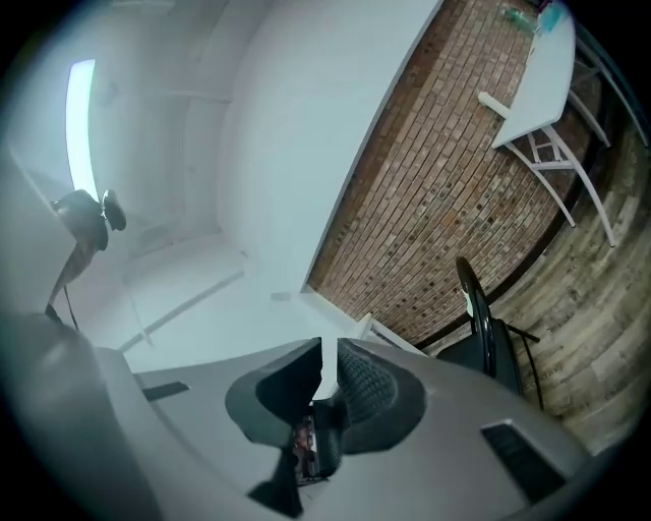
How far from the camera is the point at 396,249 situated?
105.9 centimetres

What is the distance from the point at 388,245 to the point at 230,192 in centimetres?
180.2

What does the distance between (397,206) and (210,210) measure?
2285 mm

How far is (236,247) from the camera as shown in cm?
185.7

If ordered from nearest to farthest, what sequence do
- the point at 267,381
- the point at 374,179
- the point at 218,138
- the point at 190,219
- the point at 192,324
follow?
the point at 267,381, the point at 374,179, the point at 192,324, the point at 218,138, the point at 190,219

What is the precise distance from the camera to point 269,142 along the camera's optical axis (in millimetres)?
1033

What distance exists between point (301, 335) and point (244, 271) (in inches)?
38.24

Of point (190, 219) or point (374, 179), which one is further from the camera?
point (190, 219)

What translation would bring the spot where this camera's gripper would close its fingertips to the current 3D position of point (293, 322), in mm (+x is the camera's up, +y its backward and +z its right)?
(-507, -1295, -328)

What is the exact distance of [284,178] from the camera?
3.641 feet

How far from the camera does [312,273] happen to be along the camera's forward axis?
160.0cm

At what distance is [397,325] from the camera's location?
4.350 ft

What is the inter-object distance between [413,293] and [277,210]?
134.7 cm

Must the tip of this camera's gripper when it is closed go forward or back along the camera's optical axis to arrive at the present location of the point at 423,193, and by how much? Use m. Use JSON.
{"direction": "forward", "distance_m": 0.708}

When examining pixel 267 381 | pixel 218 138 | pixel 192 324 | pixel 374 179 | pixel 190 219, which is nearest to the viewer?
pixel 267 381

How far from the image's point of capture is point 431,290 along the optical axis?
103.1cm

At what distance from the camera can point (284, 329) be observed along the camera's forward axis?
1.322m

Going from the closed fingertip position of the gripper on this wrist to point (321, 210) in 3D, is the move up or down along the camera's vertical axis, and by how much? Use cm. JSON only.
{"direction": "up", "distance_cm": 44.0}

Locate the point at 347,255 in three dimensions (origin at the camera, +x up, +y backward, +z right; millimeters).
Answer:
(67, -1295, 162)

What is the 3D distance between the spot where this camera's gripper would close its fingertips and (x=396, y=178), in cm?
105.8

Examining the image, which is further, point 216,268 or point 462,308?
point 216,268

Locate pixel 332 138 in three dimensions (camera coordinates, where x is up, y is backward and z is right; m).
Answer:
(0.791, -0.814, 0.024)

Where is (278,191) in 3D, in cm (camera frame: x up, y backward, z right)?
(61.0, -119.5, -42.4)

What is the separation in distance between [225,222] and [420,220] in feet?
7.391

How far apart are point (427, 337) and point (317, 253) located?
1.285m

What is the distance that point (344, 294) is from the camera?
150.0 centimetres

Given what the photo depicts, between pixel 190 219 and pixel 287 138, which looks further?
pixel 190 219
